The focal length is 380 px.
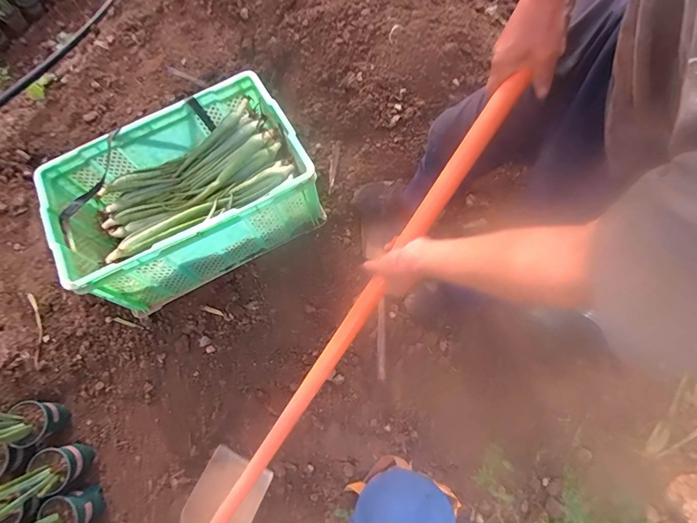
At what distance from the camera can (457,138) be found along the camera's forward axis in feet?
2.32

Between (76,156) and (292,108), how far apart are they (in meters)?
0.69

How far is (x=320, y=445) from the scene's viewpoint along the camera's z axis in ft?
3.70

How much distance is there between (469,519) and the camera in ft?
3.60

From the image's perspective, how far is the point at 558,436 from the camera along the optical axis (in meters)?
1.14

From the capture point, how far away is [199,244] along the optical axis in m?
0.99

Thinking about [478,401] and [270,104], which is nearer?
[270,104]

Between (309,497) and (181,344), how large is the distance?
60.7cm

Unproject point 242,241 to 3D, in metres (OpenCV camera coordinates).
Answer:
(-0.300, -0.055, 1.084)

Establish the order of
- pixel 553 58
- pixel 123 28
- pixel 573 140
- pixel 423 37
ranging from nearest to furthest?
pixel 553 58
pixel 573 140
pixel 423 37
pixel 123 28

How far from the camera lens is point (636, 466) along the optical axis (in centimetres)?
109.3

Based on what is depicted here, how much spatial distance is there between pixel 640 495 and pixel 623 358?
0.37 meters

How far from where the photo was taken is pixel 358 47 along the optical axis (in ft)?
4.16

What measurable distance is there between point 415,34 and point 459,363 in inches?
40.05

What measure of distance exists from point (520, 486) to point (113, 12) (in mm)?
2262

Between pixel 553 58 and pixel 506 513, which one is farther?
pixel 506 513

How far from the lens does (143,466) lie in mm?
1154

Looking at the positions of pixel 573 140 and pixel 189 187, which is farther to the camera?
pixel 189 187

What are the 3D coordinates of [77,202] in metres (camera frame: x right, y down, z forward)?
(-0.729, -0.158, 1.032)

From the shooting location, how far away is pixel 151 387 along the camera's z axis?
3.942ft

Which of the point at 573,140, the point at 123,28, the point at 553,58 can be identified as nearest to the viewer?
the point at 553,58

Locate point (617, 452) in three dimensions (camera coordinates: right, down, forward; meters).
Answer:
(0.779, 0.553, 1.111)

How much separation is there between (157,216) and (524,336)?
118.7cm
